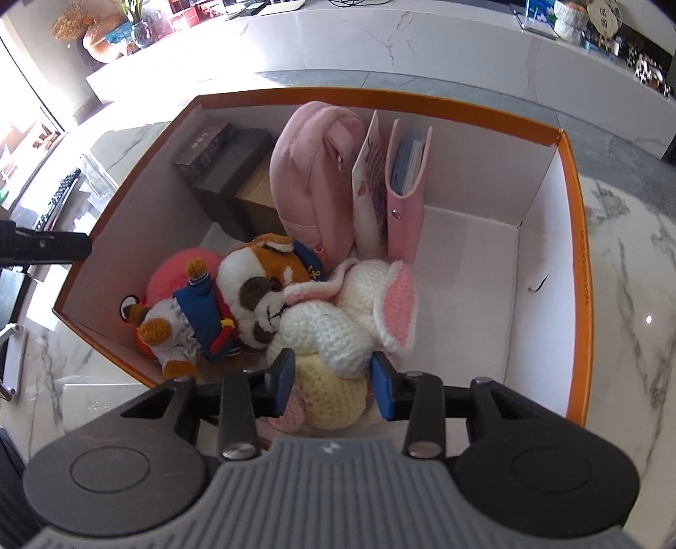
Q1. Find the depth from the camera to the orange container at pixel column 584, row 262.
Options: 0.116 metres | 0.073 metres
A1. 0.116 metres

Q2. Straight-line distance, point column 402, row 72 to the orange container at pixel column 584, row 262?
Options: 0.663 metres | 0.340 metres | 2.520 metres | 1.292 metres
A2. 1.292 metres

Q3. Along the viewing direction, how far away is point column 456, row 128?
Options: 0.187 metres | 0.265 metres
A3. 0.187 metres

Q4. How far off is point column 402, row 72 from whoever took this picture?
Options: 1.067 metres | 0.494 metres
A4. 1.067 metres

